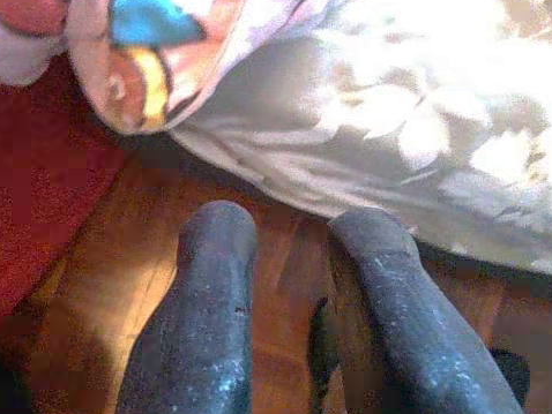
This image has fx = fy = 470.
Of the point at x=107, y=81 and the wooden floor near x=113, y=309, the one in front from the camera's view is the point at x=107, y=81.
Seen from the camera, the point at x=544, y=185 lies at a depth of 296 mm.
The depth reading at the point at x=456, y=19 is 270 mm.
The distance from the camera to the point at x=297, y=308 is 744 mm.
